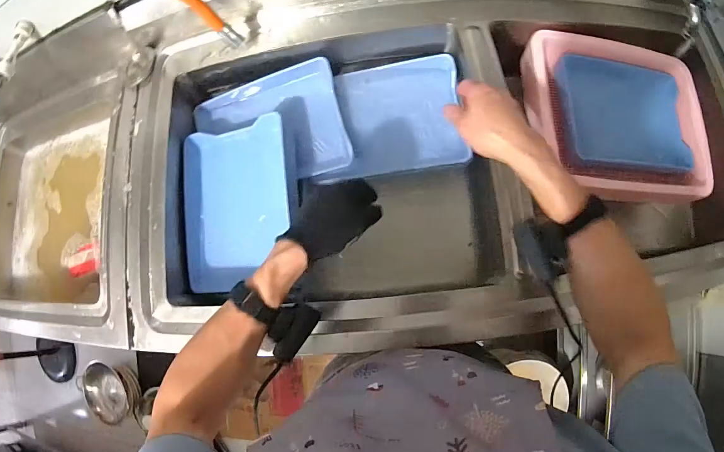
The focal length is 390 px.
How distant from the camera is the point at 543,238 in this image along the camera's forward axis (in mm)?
367

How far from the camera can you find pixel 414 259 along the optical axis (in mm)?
640

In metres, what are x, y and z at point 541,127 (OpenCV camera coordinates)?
(0.286, -0.153, 0.552)

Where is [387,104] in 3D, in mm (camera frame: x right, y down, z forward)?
(47, -214, 664)

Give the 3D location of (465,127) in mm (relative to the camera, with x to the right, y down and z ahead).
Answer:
(114, -107, 406)

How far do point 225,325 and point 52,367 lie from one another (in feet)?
7.58

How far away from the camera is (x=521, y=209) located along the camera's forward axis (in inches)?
19.66

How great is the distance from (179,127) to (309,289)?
14.53 inches

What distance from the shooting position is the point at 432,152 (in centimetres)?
63.2

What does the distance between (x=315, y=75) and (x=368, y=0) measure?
0.539 feet

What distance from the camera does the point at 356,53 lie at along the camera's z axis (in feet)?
2.10

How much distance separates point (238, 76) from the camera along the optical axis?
0.66 m

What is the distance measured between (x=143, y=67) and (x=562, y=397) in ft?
4.20

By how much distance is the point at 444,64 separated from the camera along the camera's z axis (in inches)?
24.52

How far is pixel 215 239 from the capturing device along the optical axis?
636 millimetres

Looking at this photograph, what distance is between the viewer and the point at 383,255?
2.097ft

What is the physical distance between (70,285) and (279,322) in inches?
24.56
